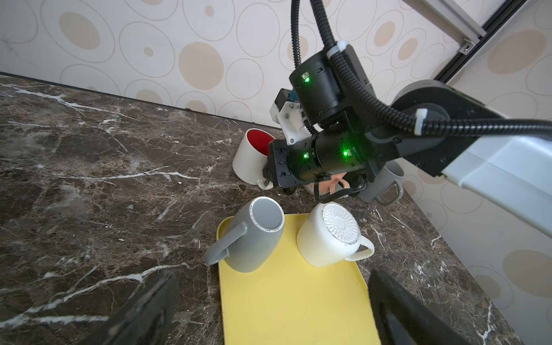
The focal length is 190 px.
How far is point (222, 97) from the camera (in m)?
0.54
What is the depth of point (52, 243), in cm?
23.8
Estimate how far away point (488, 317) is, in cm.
45.6
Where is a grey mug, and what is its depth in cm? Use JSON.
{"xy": [246, 246], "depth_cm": 25.9}
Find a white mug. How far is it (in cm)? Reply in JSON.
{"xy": [330, 239], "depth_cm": 30.1}
